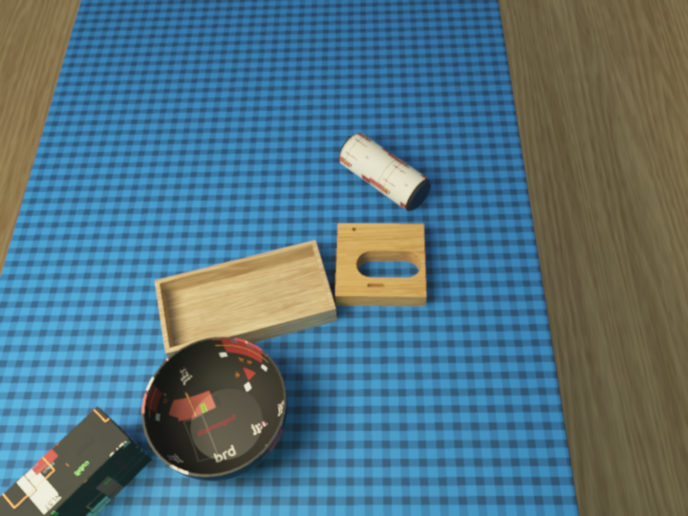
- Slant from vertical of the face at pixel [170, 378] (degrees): 14
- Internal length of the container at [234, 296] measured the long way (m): 0.205
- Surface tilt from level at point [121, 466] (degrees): 90
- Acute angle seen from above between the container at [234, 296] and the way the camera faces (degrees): 79
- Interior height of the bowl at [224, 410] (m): 0.076
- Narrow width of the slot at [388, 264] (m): 0.040
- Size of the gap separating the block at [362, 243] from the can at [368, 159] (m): 0.028
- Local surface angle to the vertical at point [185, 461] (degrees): 36
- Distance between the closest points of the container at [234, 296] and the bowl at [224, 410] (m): 0.020
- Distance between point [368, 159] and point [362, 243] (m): 0.127
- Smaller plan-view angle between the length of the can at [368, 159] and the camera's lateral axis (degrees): 43
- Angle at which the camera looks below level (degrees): 60
